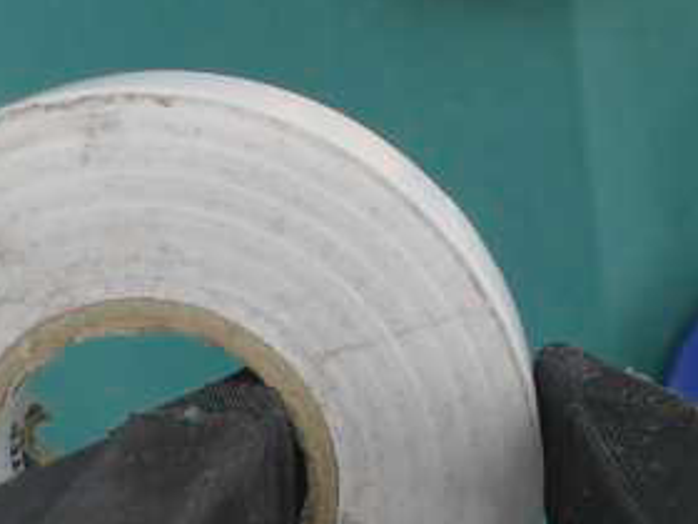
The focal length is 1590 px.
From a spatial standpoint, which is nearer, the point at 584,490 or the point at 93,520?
the point at 93,520

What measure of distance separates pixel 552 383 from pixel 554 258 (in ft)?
0.68

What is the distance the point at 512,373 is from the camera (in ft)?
0.47

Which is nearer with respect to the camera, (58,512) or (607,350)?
(58,512)

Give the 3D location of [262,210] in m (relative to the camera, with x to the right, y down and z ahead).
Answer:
(-0.007, -0.004, 0.138)

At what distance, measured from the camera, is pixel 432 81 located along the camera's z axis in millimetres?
361

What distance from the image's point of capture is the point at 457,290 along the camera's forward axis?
0.14m

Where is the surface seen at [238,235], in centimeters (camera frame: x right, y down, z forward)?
(-1.0, -0.2, 13.9)

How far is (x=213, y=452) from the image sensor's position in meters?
0.13

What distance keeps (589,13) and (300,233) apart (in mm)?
235

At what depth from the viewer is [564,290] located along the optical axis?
35.8cm

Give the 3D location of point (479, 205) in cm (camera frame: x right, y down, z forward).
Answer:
(3.0, -1.3, 35.9)

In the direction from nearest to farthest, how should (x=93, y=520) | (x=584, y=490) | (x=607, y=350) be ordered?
(x=93, y=520) < (x=584, y=490) < (x=607, y=350)

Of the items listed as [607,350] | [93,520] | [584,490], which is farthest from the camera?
[607,350]

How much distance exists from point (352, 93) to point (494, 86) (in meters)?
0.03

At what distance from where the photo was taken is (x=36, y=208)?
0.14 metres

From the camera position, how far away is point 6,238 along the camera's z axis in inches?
5.47

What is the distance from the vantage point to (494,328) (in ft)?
0.47

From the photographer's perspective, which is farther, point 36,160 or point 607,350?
point 607,350

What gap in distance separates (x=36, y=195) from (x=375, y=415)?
0.118 feet

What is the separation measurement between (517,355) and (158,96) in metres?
0.04

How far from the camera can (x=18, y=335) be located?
5.55 inches
